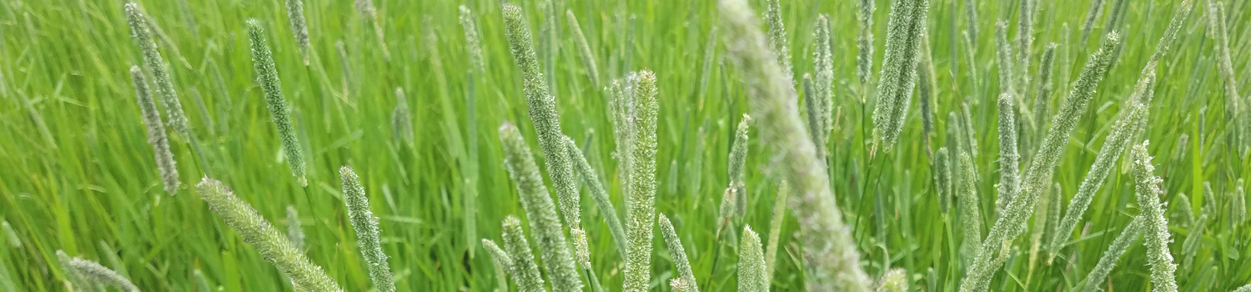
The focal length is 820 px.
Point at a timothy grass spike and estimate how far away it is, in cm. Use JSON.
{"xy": [1100, 167], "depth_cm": 34.4}
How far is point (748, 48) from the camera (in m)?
0.140
